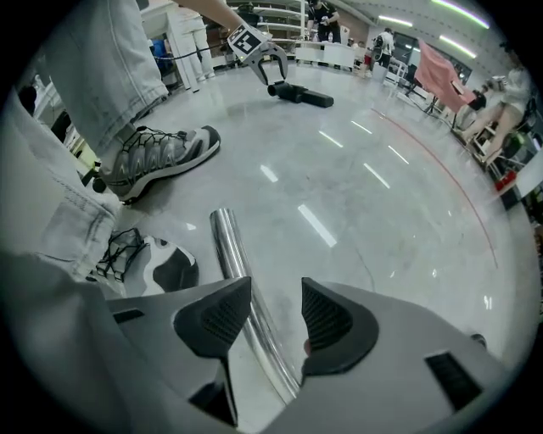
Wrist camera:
What margin of depth does the spot at <349, 151> have over the spot at <349, 192>? The spot at <349, 151> sits 4.5 cm further back.
Is the wand @ <226, 247> at less than 9.2 cm from the camera? No
What's the length of the vector from the spot at <364, 287> to the spot at <349, 173>? Around 19.1 cm.
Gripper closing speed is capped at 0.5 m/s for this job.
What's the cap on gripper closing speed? 0.5 m/s
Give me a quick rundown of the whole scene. A fisheye view from a gripper shows its two dark-tipped jaws over a shiny metal tube on a glossy floor. Someone in light trousers and grey-and-black sneakers stands at left, and another gripper with a square marker is reaching toward a black item further back. More people and equipment are around the edges of a brightly lit indoor space.
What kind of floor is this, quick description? It's a smooth, glossy light grey floor that reflects the ceiling lights.
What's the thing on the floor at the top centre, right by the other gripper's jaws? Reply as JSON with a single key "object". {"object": "black handheld tool-like item"}
How long would a straight line from the wand @ <226, 247> to the spot at <354, 253> be? Close to 16.3 cm.
